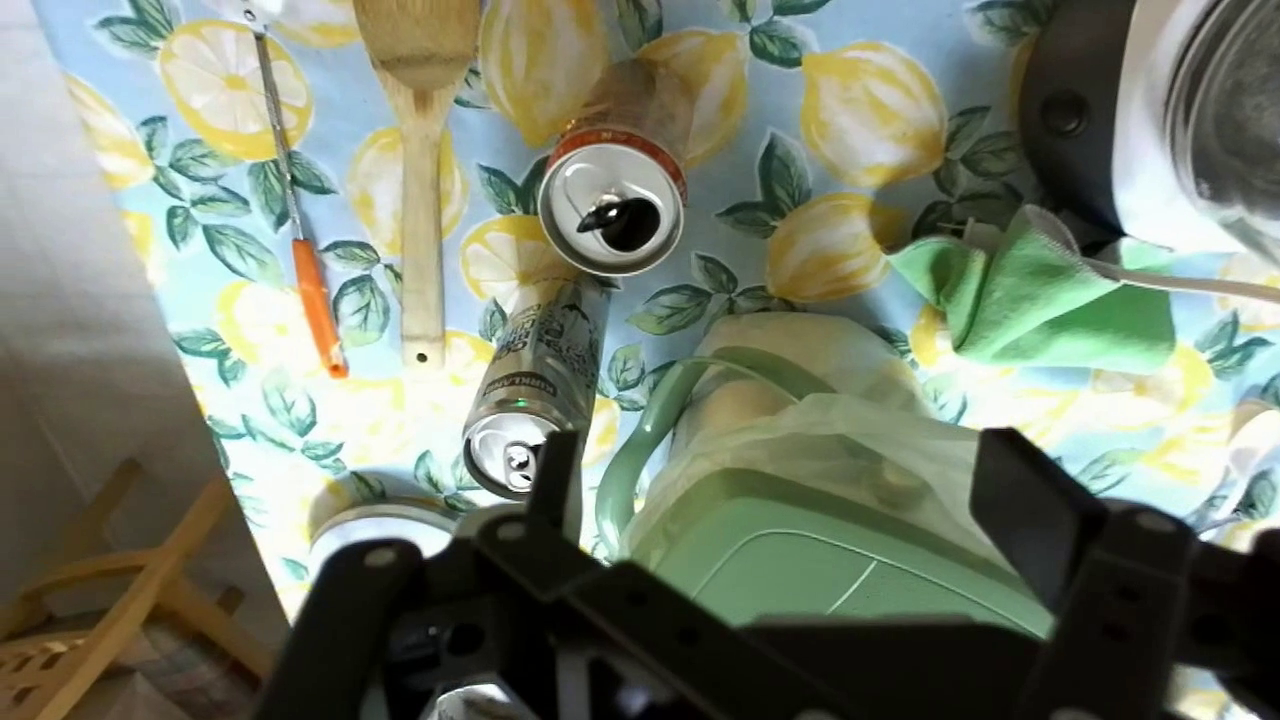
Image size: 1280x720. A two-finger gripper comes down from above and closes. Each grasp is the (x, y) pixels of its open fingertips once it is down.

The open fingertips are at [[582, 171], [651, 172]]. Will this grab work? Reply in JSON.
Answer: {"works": false, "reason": "too_narrow"}

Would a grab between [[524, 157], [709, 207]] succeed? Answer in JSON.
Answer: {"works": true}

